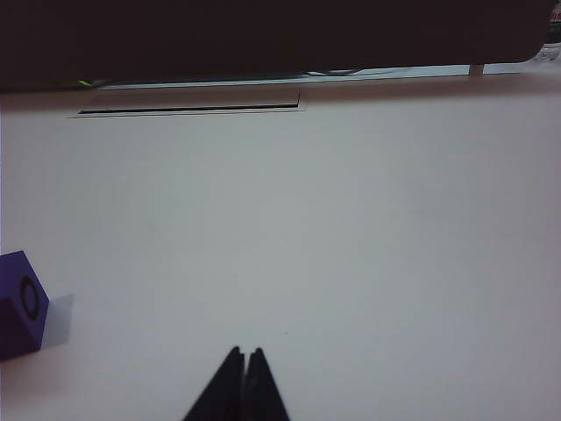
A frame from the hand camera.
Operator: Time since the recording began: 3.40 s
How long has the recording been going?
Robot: 3.40 seconds
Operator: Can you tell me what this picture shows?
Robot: A mostly bare pale surface with a dark purple block at the left edge, a dark gripper tip at the bottom and a wide dark shape across the top.
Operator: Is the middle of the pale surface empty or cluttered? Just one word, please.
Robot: Empty
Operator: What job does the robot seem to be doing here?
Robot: It may be getting ready to pick up a block, but the photo doesn't make the task clear.
Operator: How far does the TCP still need to travel forward to reach the level of the purple number block at (19,305)? [centimetres]
Robot: approximately 11.9 cm
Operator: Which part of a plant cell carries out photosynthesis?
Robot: The chloroplast
